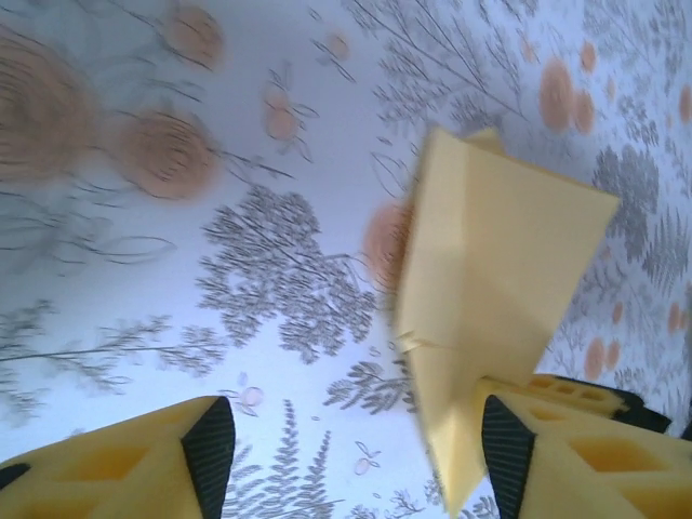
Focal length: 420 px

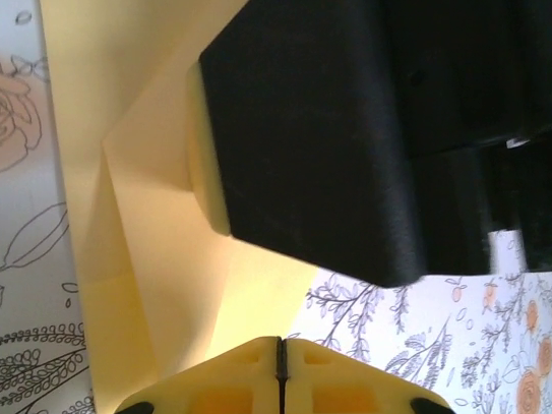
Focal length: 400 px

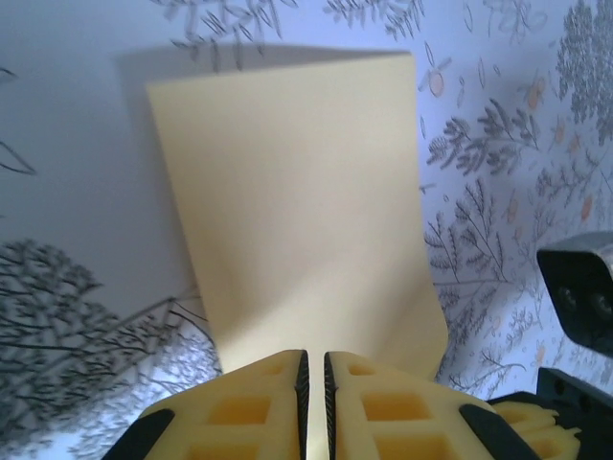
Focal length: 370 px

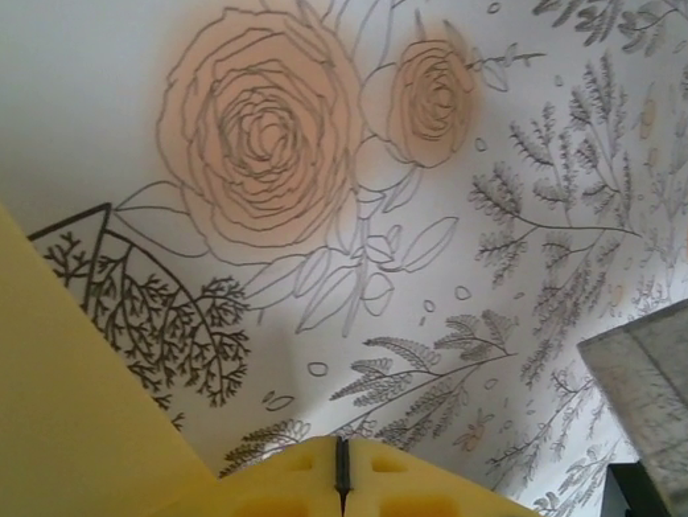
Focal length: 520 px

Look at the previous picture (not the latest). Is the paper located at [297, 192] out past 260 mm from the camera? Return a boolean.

False

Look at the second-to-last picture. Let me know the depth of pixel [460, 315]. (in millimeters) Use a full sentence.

The camera is separated from pixel [460, 315] by 193 mm.

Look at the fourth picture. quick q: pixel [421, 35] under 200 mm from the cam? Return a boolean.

True

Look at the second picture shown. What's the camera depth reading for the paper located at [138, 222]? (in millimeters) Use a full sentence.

The range from the camera to the paper located at [138, 222] is 113 mm.

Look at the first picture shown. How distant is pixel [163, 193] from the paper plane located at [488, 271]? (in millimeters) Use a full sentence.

Between the paper plane located at [488, 271] and pixel [163, 193], the distance is 150 mm.

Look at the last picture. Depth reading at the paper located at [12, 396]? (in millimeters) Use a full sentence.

The paper located at [12, 396] appears at a camera distance of 64 mm.

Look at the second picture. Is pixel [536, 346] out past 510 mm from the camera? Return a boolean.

False

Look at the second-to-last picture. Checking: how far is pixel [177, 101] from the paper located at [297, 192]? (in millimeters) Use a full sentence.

Measured in 3D, the distance from pixel [177, 101] to the paper located at [297, 192] is 43 mm.

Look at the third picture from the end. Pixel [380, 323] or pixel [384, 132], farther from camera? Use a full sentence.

Given pixel [380, 323] and pixel [384, 132], the farther one from the lens is pixel [380, 323].

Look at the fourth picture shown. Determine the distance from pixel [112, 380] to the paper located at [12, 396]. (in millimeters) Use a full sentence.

The estimated distance from the paper located at [12, 396] to pixel [112, 380] is 13 mm.

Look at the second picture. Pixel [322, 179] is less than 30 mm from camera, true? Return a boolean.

False

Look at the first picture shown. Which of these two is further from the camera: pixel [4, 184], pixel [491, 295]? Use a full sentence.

Comparing pixel [491, 295] and pixel [4, 184], the more distant object is pixel [491, 295].

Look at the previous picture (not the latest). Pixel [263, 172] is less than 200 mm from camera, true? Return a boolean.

True

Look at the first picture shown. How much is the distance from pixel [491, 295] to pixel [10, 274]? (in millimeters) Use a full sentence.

The straight-line distance between pixel [491, 295] and pixel [10, 274] is 188 mm.

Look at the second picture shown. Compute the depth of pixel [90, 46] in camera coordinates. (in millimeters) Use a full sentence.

The distance from the camera to pixel [90, 46] is 109 mm.

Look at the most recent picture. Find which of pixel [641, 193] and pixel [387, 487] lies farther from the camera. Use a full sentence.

Comparing pixel [641, 193] with pixel [387, 487], the object at greater depth is pixel [641, 193].

